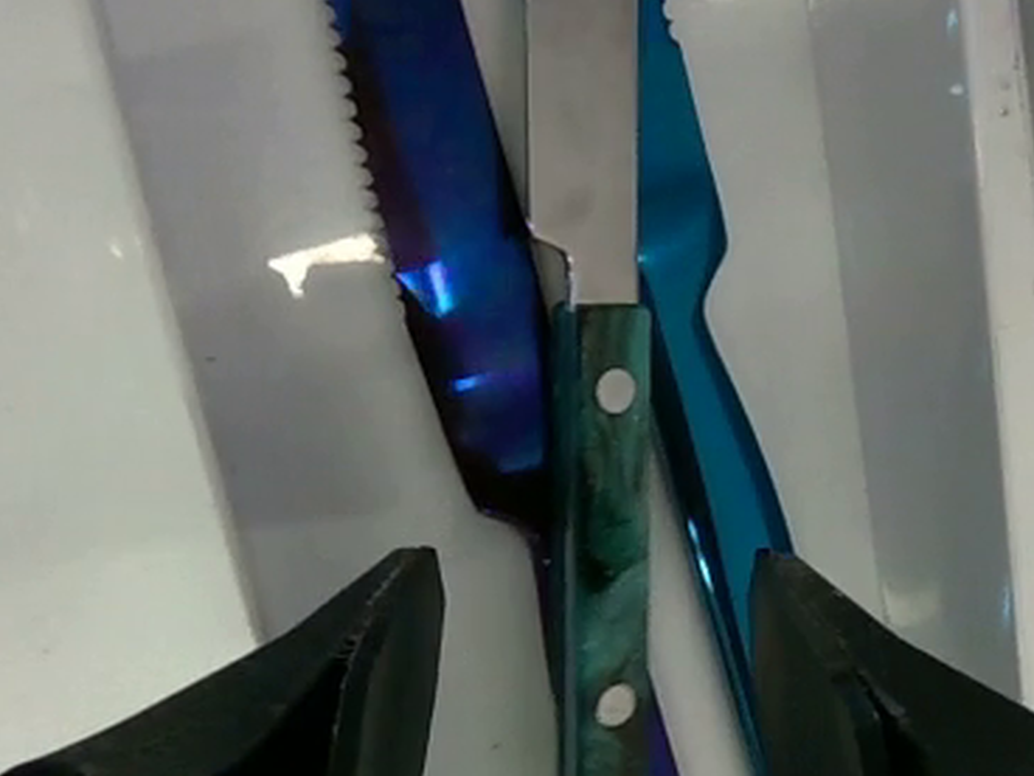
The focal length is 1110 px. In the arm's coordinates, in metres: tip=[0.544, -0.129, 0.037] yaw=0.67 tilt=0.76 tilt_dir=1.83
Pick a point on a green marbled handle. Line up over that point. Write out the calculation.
Green marbled handle: at (605, 709)
Spot straight below the gripper: (560, 550)
Offset right in the image ~ 0.006 m
Offset up in the image ~ -0.024 m
Image right, in the arm's axes = (cos(yaw), sin(yaw)) = (cos(0.67), sin(0.67)) = (0.784, 0.621)
Image up, in the arm's axes = (-sin(yaw), cos(yaw)) = (-0.621, 0.784)
Move = offset right * image right + offset up * image up = 0.006 * (0.784, 0.621) + (-0.024) * (-0.621, 0.784) = (0.020, -0.015) m
New position = tip + move = (0.544, -0.129) + (0.020, -0.015) = (0.564, -0.144) m
Distance to move = sqrt(0.020**2 + (-0.015)**2) = 0.025 m
Lined up before moving (within 0.02 m)? 0.025 >= 0.02, so no
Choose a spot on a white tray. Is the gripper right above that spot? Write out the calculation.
White tray: at (125, 88)
Spot straight below the gripper: (560, 550)
Offset right in the image ~ -0.054 m
Offset up in the image ~ 0.064 m
Image right, in the arm's axes = (cos(yaw), sin(yaw)) = (cos(0.67), sin(0.67)) = (0.784, 0.621)
Image up, in the arm's axes = (-sin(yaw), cos(yaw)) = (-0.621, 0.784)
Move = offset right * image right + offset up * image up = -0.054 * (0.784, 0.621) + 0.064 * (-0.621, 0.784) = (-0.082, 0.017) m
New position = tip + move = (0.544, -0.129) + (-0.082, 0.017) = (0.462, -0.112) m
Distance to move = sqrt((-0.082)**2 + 0.017**2) = 0.084 m
Lined up (within 0.02 m)? 0.084 >= 0.02, so no
